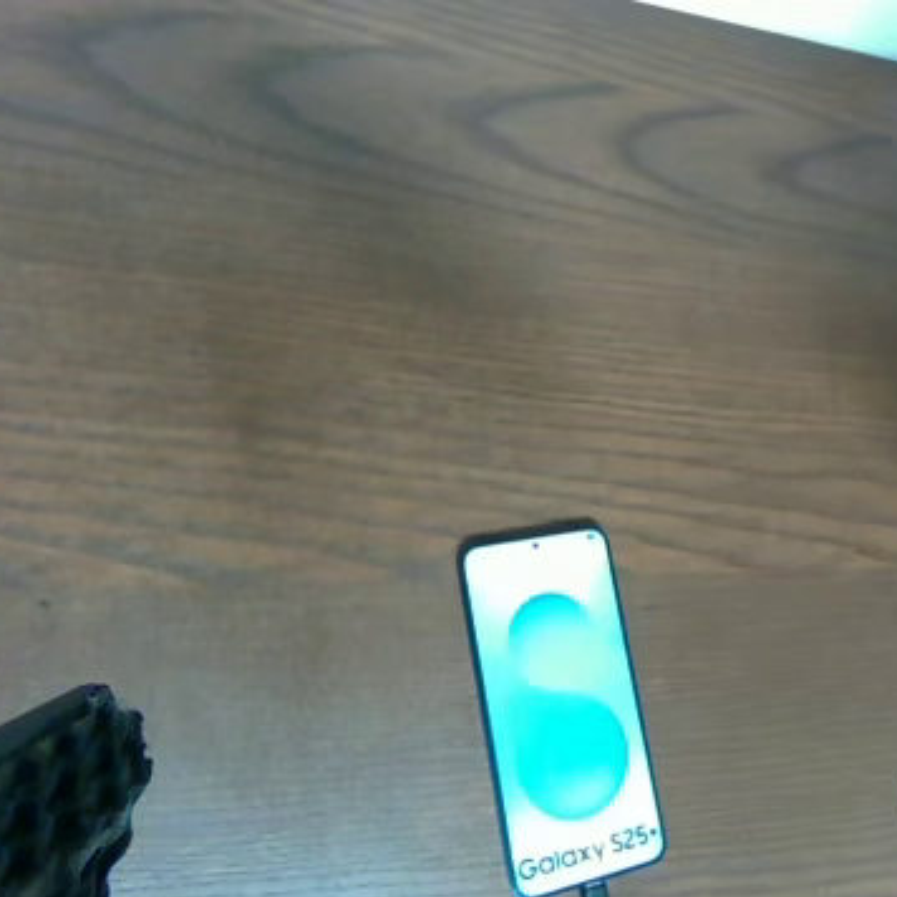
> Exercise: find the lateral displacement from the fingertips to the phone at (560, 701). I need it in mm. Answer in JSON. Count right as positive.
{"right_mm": 12}
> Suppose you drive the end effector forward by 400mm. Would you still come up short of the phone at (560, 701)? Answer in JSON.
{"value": false}
